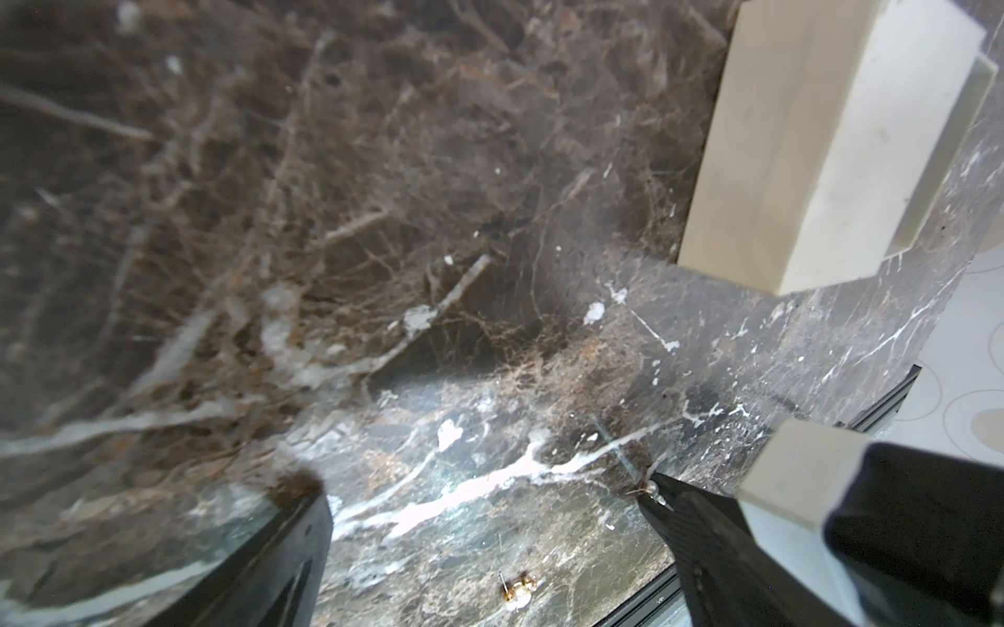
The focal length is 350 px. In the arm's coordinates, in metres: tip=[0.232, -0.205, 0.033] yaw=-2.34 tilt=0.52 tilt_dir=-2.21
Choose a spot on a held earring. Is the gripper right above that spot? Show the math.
Held earring: pixel (651, 490)
Where the gripper would land: (458, 449)
Gap right in the picture ≈ 0.116 m
Gap up in the picture ≈ -0.083 m
Picture right, in the arm's axes = (cos(yaw), sin(yaw)) = (cos(-2.34), sin(-2.34)) = (-0.696, -0.718)
Picture up, in the arm's axes = (-sin(yaw), cos(yaw)) = (0.718, -0.696)
Move = gap right × picture right + gap up × picture up = 0.116 × (-0.696, -0.718) + (-0.083) × (0.718, -0.696) = (-0.140, -0.026) m
Target = tip + move = (0.232, -0.205) + (-0.140, -0.026) = (0.092, -0.231) m
Length of the move = √((-0.140)² + (-0.026)²) = 0.142 m
Lined up (within 0.02 m)? 0.142 ≥ 0.02, so no
